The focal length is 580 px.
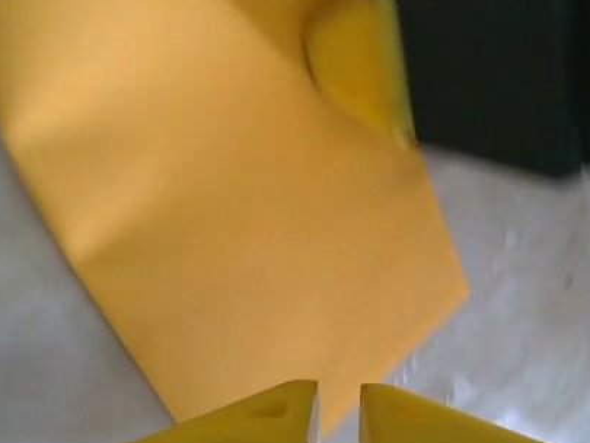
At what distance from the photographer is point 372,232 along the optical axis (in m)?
0.167

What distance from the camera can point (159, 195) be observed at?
133mm

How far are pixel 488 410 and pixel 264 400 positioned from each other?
0.150 metres

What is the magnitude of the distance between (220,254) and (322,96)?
0.050m

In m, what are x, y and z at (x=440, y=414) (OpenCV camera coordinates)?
(0.020, 0.026, 0.078)

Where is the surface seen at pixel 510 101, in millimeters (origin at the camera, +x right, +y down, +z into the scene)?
(43, -24, 112)

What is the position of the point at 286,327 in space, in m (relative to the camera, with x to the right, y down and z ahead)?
(-0.002, 0.028, 0.155)

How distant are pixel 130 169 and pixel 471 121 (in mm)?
74

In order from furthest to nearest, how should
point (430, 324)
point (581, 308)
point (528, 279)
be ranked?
point (581, 308), point (528, 279), point (430, 324)

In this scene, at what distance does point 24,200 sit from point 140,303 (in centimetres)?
3.4

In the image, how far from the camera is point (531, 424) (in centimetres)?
22.3

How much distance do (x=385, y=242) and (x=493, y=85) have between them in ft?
0.226

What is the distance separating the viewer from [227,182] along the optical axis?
0.141m

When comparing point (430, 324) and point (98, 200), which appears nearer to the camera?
point (98, 200)

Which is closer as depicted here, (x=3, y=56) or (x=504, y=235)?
(x=3, y=56)

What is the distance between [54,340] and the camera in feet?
0.410

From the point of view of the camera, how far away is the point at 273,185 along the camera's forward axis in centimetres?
14.8

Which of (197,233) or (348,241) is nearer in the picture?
(197,233)

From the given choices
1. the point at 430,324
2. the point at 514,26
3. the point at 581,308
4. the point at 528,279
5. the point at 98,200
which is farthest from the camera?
the point at 581,308

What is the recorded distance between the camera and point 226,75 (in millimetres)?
137

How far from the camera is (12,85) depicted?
0.114 m

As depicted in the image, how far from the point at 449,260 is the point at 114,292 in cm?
10.7

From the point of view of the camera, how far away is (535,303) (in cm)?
21.5
